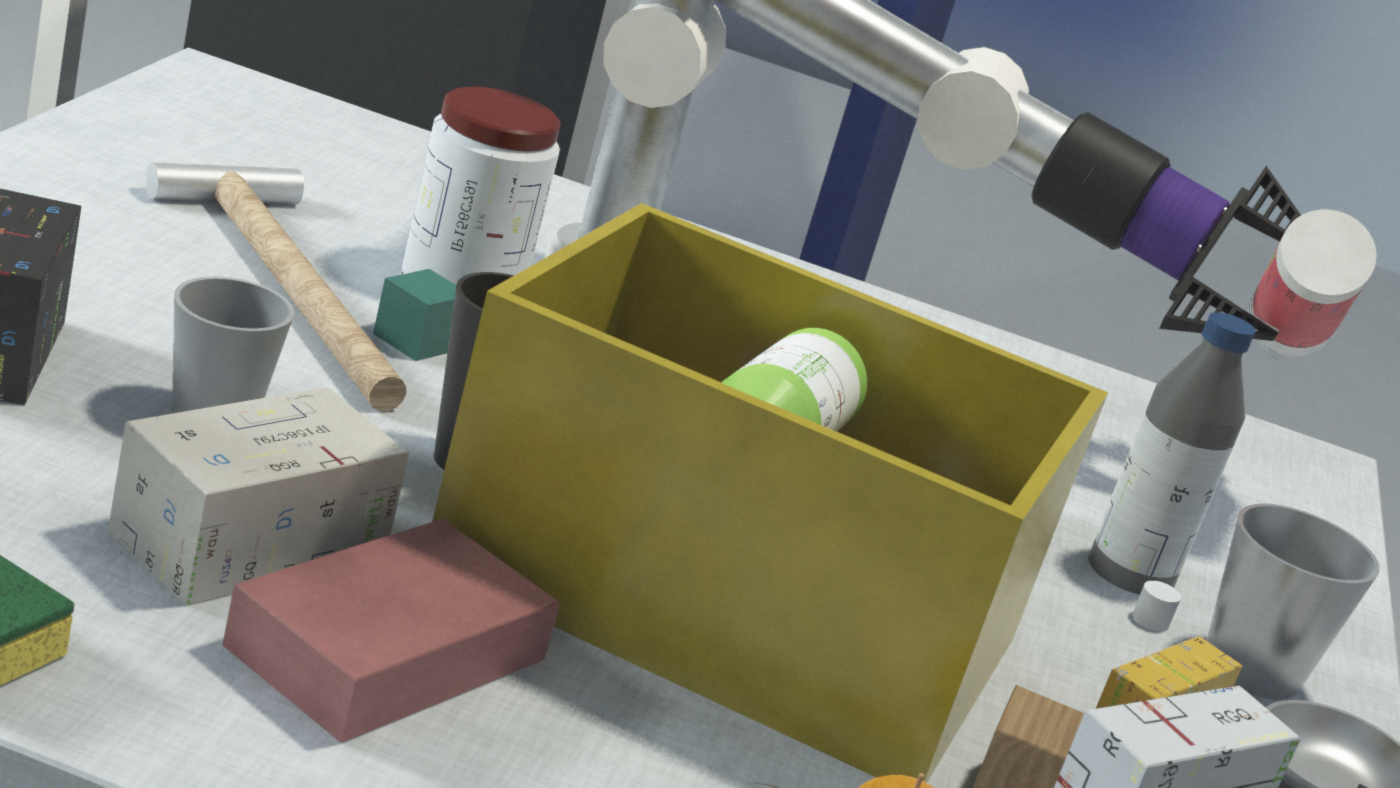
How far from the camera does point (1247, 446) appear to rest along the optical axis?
163.2 cm

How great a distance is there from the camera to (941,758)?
3.702 feet

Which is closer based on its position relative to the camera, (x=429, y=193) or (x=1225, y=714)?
(x=1225, y=714)

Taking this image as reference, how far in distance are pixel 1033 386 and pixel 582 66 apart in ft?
4.851

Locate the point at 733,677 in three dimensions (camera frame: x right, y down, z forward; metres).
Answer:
(0.018, 0.150, 1.110)

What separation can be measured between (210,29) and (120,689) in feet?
4.939

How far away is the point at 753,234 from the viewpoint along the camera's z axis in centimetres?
450.3

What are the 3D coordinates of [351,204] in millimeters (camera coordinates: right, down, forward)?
(-264, -144, 1594)

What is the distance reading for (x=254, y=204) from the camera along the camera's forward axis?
1482mm

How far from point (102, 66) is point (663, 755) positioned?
11.943ft

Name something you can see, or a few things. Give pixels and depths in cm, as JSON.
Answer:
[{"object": "box", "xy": [252, 489], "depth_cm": 106.4}]

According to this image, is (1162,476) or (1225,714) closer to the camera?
(1225,714)

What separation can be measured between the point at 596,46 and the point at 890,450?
1.677 m

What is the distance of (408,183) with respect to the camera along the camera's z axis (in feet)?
5.454

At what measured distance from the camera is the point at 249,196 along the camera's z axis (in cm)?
149.2

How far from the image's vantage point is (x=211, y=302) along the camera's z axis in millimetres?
1243

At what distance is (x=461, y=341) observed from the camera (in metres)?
1.226

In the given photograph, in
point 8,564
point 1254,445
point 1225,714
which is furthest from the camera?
point 1254,445
